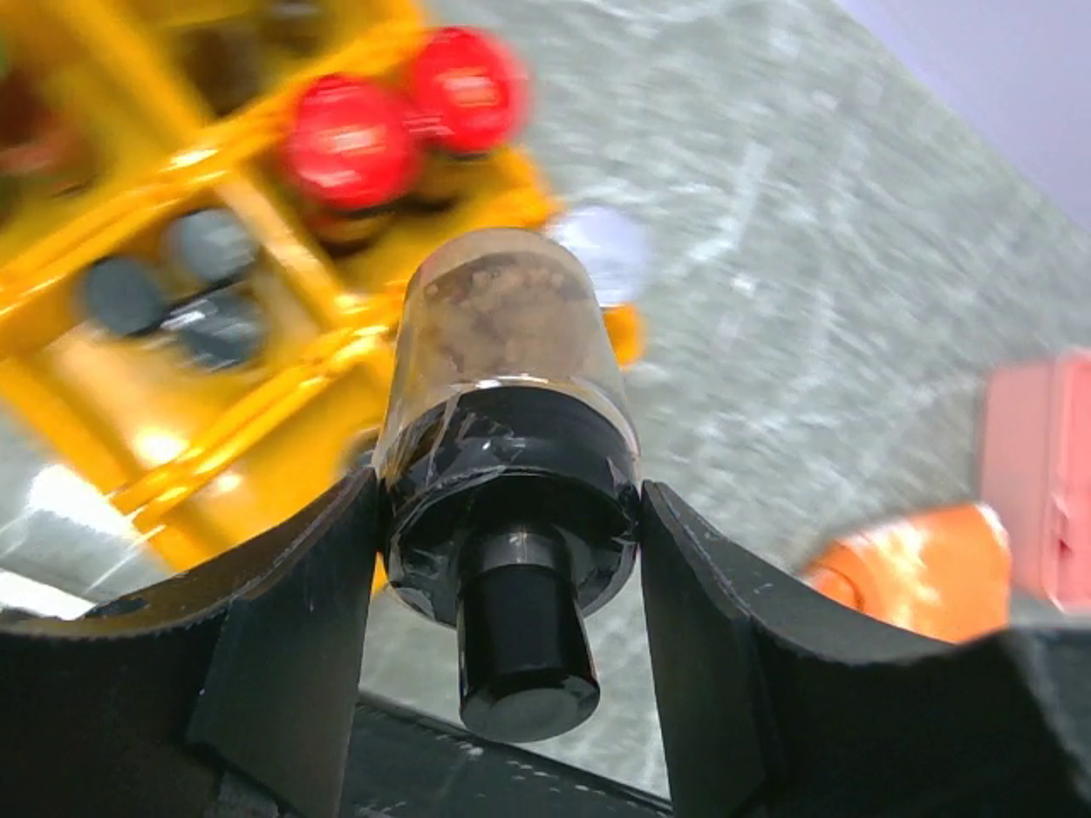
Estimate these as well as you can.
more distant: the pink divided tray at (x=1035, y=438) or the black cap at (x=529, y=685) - the pink divided tray
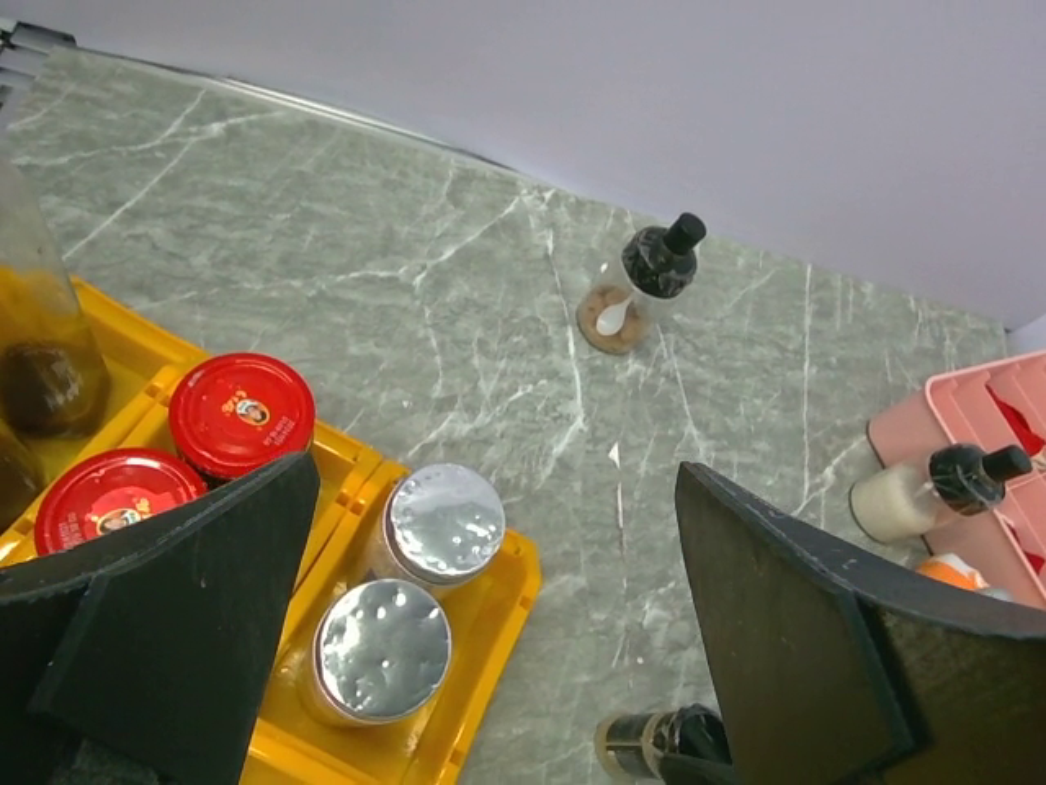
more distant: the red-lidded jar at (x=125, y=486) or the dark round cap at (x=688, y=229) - the dark round cap
